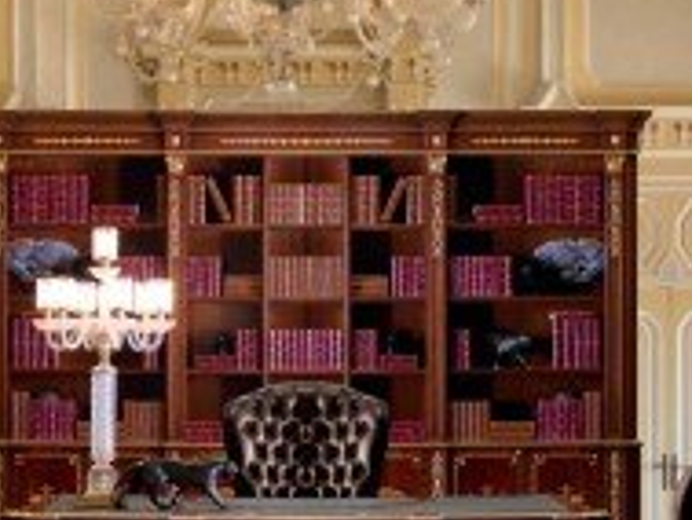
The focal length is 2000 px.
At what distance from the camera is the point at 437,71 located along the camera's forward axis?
12.0m

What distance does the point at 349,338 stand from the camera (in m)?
10.8

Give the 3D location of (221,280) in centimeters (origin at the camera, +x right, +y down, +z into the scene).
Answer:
(-68, 11, 1087)

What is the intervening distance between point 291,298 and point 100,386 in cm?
292

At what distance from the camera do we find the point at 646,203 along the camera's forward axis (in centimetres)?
1200

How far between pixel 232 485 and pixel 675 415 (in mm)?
4175

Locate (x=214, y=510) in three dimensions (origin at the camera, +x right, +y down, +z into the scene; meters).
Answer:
(-0.50, 0.96, 7.62)

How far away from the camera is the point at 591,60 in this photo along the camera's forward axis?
1205 cm

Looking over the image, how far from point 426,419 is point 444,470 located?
0.98 feet

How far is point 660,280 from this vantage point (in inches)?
471

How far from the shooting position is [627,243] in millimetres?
10857

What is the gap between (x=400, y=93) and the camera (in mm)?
11879

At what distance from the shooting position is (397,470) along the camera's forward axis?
1074cm

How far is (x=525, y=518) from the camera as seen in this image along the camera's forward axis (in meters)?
7.61

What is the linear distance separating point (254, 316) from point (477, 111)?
5.53 ft

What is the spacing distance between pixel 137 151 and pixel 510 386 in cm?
243

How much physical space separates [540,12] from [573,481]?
297 centimetres

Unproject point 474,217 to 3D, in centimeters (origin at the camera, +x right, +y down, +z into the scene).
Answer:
(70, -23, 1100)
